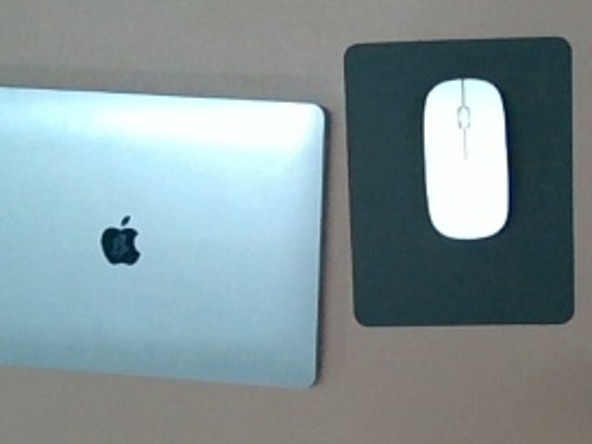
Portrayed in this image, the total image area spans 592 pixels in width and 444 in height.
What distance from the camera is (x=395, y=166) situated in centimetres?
61.7

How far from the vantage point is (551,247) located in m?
0.596

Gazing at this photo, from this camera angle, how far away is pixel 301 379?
64.4cm

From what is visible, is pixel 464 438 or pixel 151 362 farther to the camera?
pixel 151 362

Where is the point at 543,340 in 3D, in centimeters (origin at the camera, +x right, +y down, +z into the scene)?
(18.2, 8.8, 60.4)

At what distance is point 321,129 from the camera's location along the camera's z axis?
619 millimetres

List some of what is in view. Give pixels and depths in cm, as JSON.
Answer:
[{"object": "closed silver laptop", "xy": [129, 236], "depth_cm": 66.3}, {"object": "white mouse", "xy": [464, 155], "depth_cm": 58.4}]

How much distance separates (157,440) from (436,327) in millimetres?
237

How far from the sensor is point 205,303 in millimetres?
655

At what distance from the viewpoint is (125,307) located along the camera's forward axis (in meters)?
0.671

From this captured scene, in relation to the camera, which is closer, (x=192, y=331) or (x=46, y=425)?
(x=192, y=331)

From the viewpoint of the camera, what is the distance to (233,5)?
63.5 cm

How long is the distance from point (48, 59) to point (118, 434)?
0.948 ft

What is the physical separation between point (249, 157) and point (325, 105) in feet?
0.220

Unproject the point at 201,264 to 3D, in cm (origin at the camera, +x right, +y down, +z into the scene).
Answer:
(-6.8, 3.2, 65.2)

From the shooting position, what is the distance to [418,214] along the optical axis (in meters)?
0.616

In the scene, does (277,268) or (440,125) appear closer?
(440,125)

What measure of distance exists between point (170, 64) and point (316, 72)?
0.108 m
